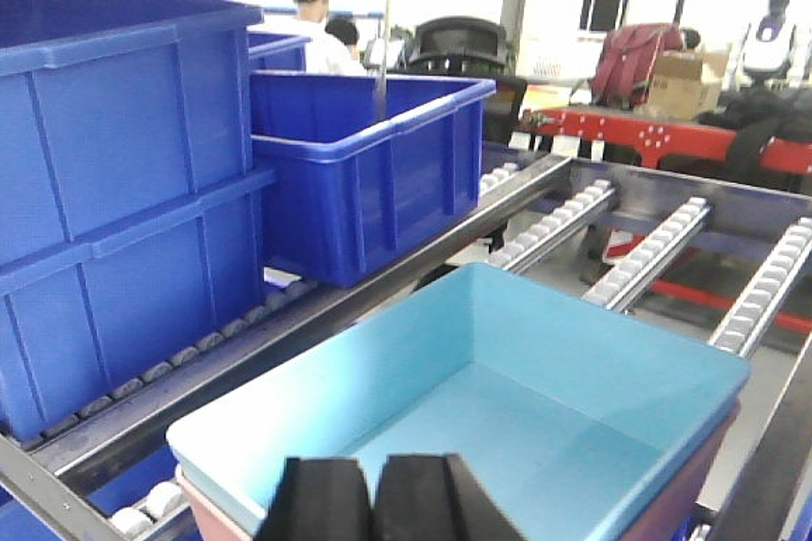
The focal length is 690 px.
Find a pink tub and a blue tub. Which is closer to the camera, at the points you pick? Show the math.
Pink tub: at (218, 522), depth ≈ 44.8 cm
Blue tub: at (517, 380), depth ≈ 65.4 cm
Compare the depths: 44.8 < 65.4
Closer: pink tub
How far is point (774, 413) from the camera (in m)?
0.596
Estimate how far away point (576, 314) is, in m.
0.580
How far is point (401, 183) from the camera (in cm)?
85.4
